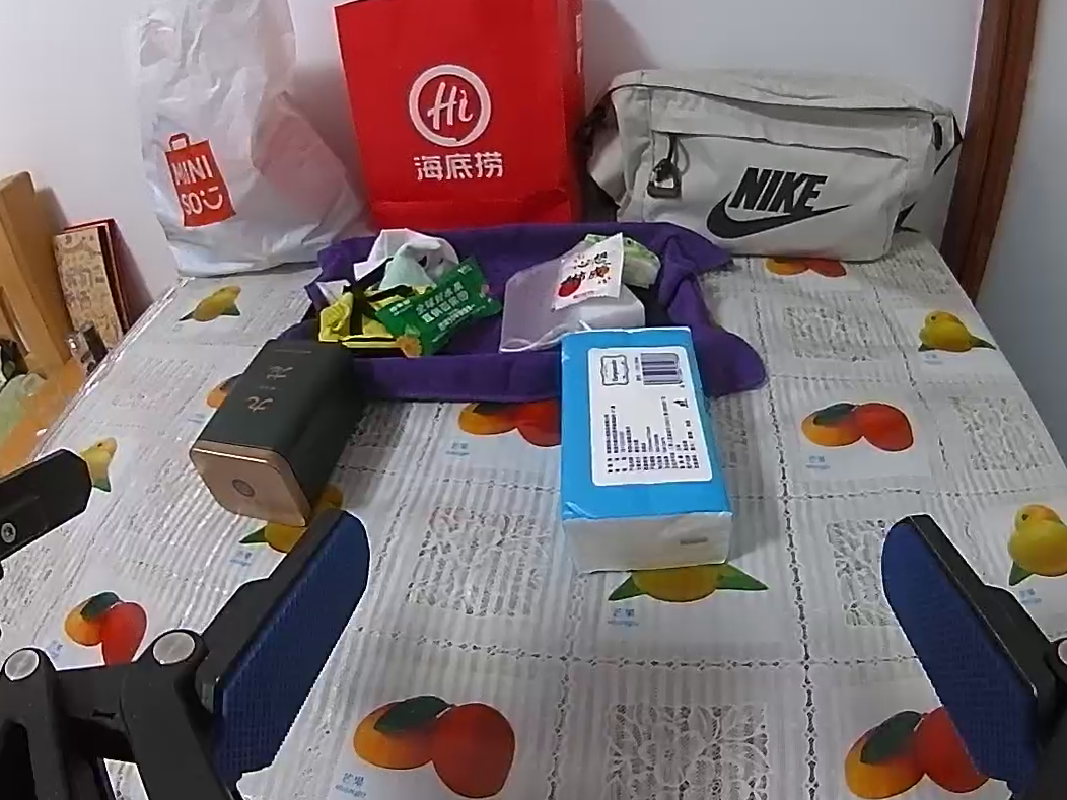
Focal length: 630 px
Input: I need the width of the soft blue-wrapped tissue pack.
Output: 89 millimeters
